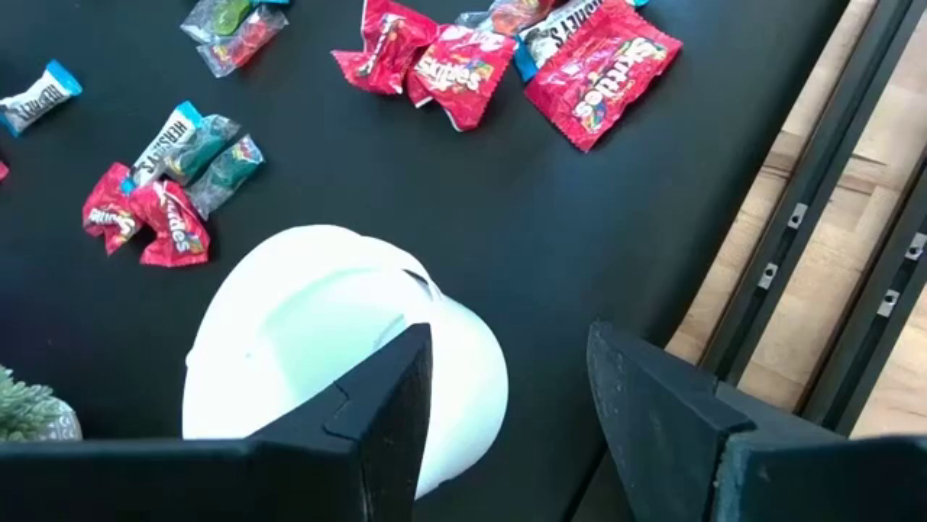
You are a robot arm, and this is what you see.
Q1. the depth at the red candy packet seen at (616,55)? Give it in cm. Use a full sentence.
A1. The image puts the red candy packet seen at (616,55) at a depth of 28.9 centimeters.

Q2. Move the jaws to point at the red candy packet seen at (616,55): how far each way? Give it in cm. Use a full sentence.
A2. The sideways and vertical offset from the gripper's axis to the red candy packet seen at (616,55) is 7.8 centimeters to the right and 7.3 centimeters up.

